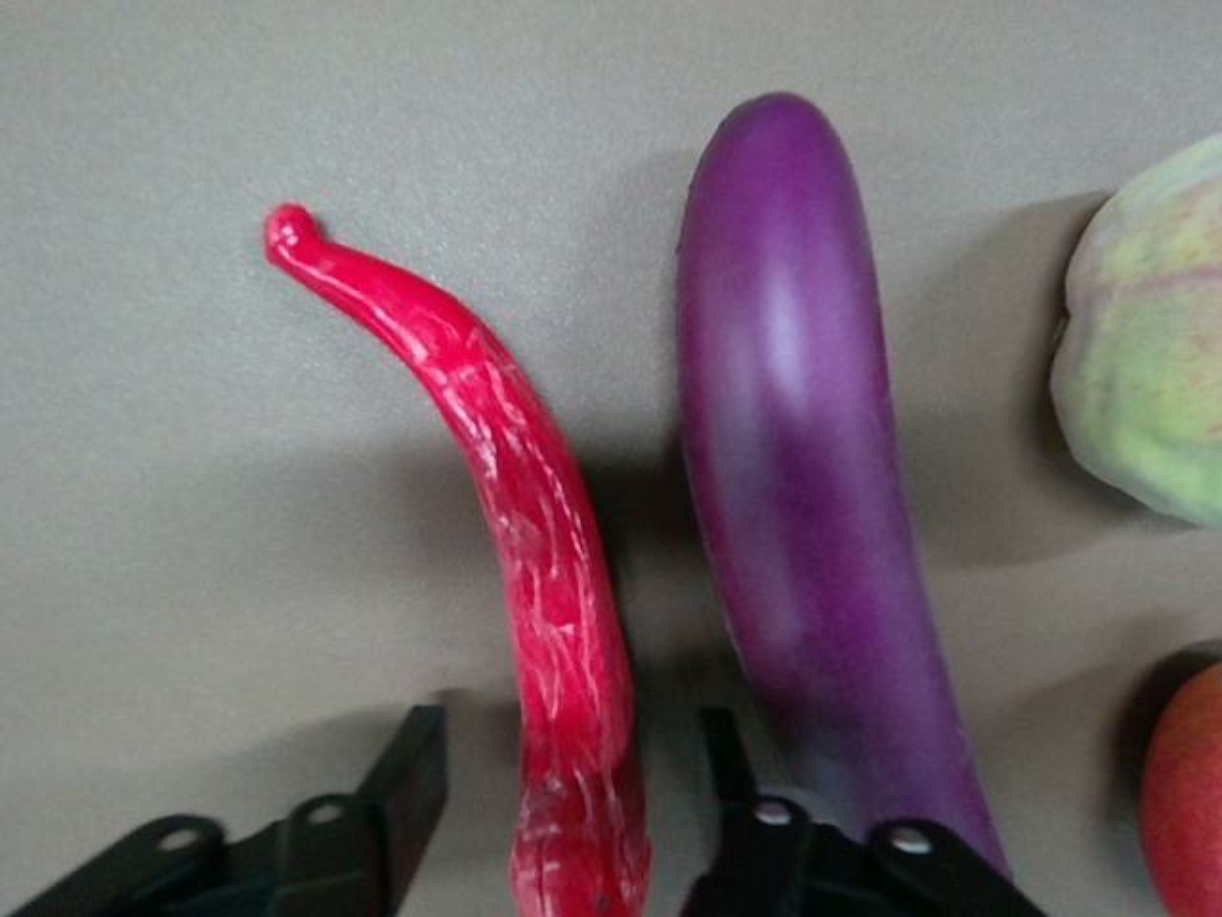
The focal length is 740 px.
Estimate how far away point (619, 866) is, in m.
0.128
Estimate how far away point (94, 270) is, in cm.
14.4
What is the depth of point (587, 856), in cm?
12.6
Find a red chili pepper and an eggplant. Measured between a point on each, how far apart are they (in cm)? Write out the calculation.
Red chili pepper: at (579, 864), depth ≈ 12.6 cm
Eggplant: at (791, 453), depth ≈ 12.5 cm
Gap across the image ≈ 7.9 cm
Depth gap = 12.6 - 12.5 = 0.1 cm
Distance = √(gap across the image² + depth gap²) = √(7.9² + 0.1²) = 7.9 cm
